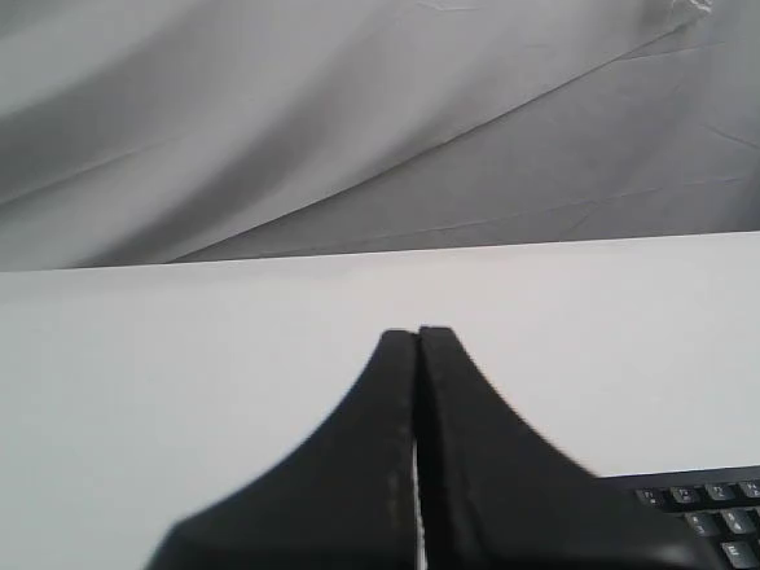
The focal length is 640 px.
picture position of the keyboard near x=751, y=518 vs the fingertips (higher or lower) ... lower
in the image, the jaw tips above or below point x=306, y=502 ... above
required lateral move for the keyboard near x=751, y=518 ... right
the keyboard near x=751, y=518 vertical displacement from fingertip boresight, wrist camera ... 9.5 centimeters down
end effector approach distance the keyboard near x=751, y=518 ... 6.8 centimeters
